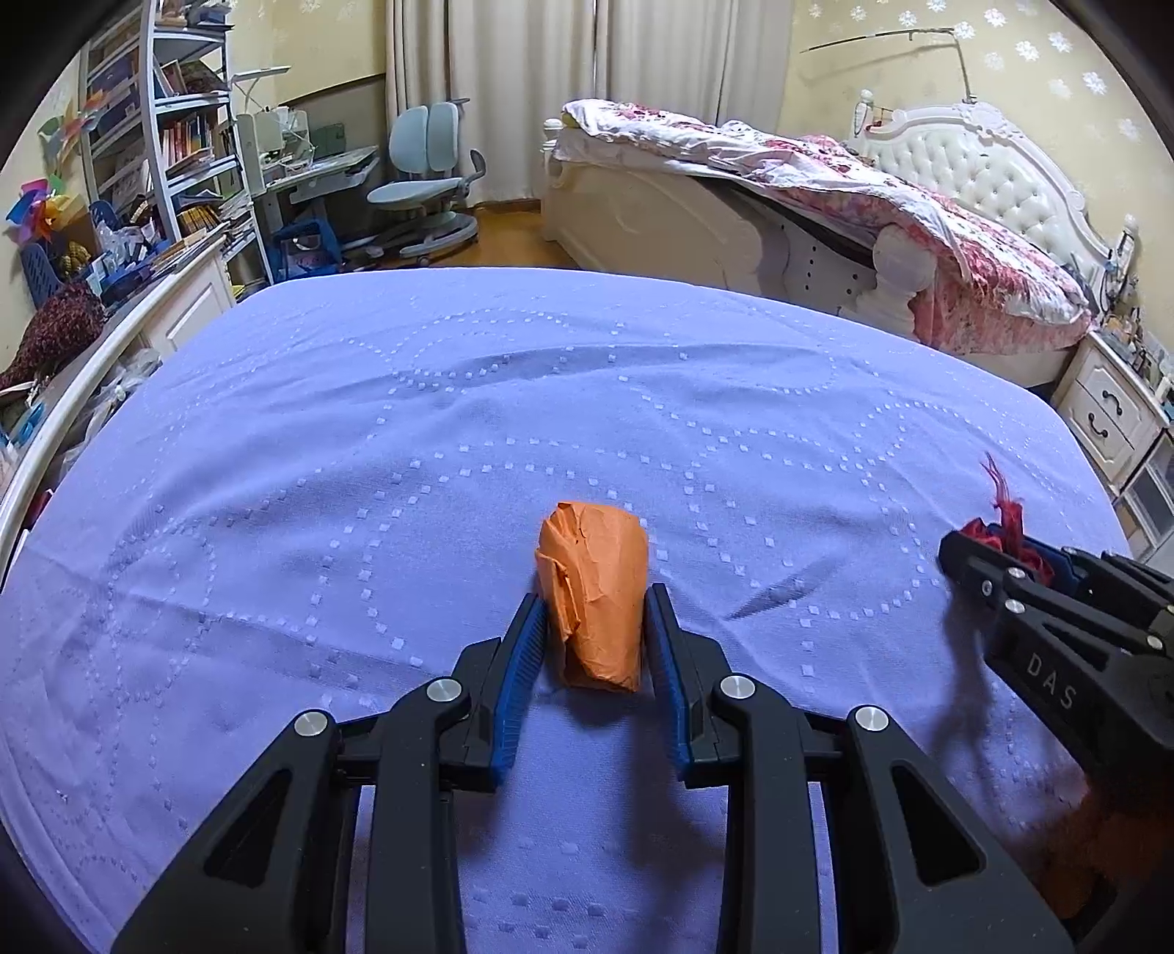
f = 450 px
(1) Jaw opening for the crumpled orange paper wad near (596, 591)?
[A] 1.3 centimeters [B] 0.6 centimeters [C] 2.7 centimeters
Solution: [C]
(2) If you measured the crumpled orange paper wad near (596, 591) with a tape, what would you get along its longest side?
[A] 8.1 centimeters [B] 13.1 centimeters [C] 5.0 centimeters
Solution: [C]
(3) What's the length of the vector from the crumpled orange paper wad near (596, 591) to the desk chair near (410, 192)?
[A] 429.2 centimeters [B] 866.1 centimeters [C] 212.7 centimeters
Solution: [C]
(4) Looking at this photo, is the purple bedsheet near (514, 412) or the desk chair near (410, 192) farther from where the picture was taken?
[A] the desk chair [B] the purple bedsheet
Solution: [A]
